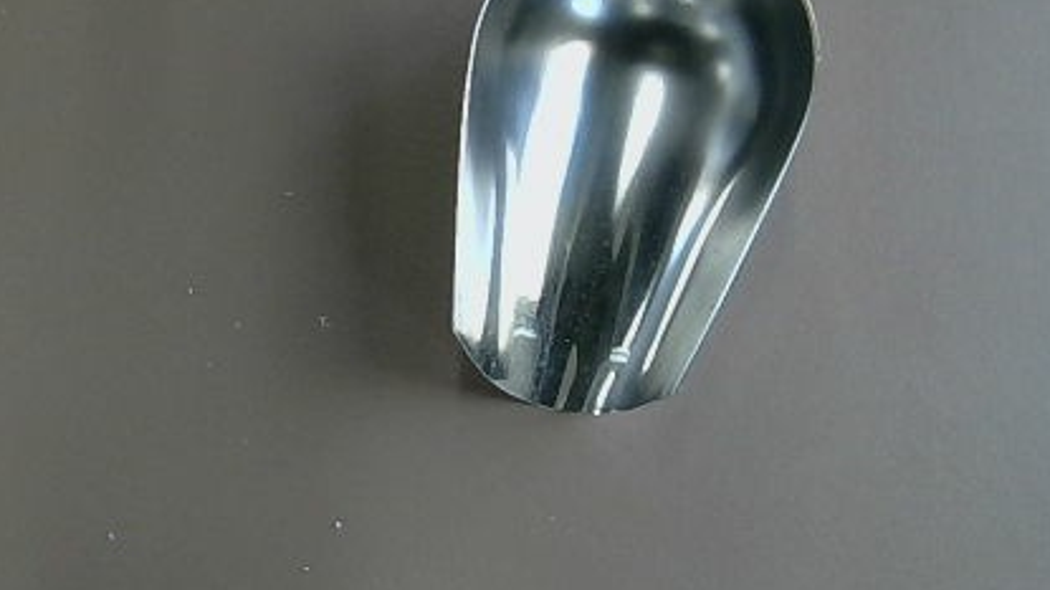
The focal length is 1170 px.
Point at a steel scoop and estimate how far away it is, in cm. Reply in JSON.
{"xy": [646, 44], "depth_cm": 34.5}
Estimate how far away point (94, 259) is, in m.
0.37
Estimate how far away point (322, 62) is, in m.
0.37
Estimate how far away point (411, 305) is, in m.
0.36
